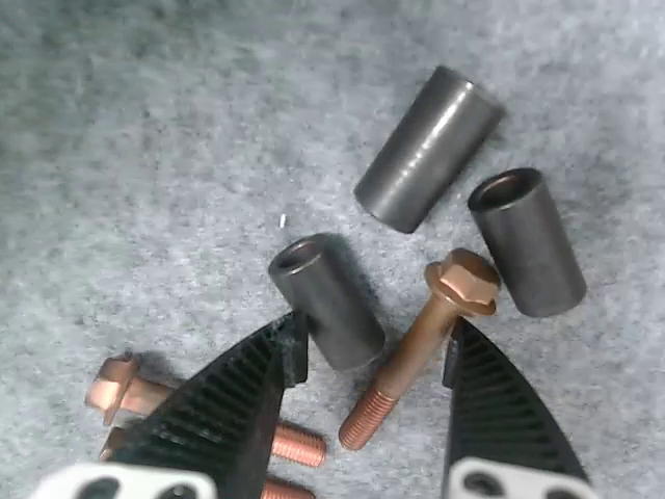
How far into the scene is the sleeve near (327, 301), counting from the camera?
The estimated depth of the sleeve near (327, 301) from the camera is 4.6 in.
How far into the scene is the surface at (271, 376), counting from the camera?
The estimated depth of the surface at (271, 376) from the camera is 4.2 in.
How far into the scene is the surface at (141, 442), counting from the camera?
The estimated depth of the surface at (141, 442) from the camera is 3.3 in.
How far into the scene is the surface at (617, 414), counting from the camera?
The estimated depth of the surface at (617, 414) from the camera is 5.9 in.
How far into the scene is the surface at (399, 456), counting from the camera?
The estimated depth of the surface at (399, 456) from the camera is 6.3 in.
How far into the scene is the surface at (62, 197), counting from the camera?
The estimated depth of the surface at (62, 197) from the camera is 4.8 in.
